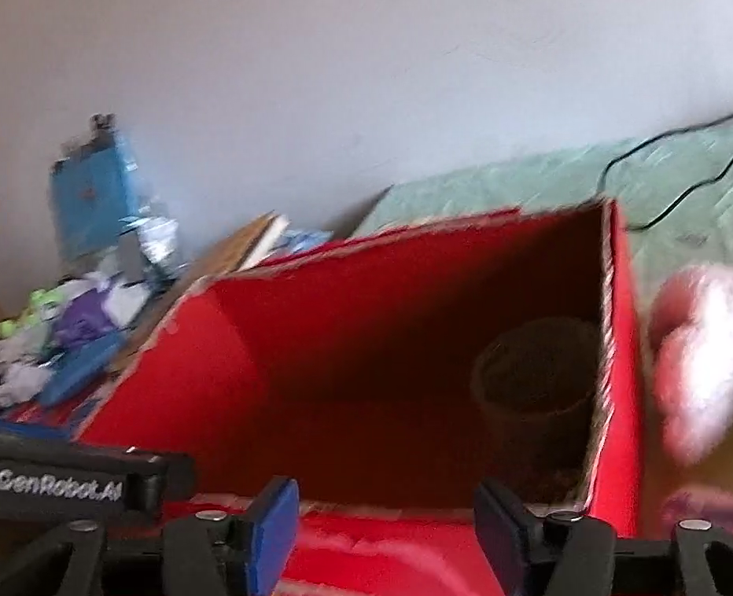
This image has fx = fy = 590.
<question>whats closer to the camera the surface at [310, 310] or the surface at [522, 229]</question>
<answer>surface at [522, 229]</answer>
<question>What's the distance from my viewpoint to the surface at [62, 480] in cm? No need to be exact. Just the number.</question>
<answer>12</answer>
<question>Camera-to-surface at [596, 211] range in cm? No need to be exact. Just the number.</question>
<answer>28</answer>
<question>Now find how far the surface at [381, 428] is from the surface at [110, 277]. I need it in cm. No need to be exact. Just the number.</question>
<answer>70</answer>
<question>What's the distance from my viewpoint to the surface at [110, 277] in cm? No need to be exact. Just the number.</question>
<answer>93</answer>
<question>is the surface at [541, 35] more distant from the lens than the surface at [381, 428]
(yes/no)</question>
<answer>yes</answer>
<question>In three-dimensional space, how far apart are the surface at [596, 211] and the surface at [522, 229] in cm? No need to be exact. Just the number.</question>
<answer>4</answer>
